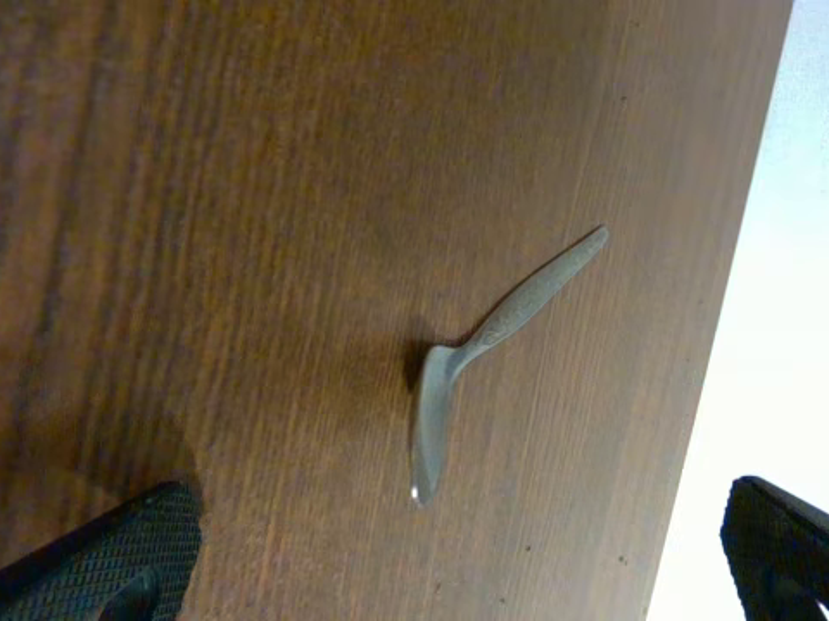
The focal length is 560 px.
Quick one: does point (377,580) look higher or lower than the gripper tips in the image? lower
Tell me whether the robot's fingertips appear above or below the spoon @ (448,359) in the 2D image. below
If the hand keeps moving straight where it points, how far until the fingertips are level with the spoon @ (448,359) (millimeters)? 55 mm
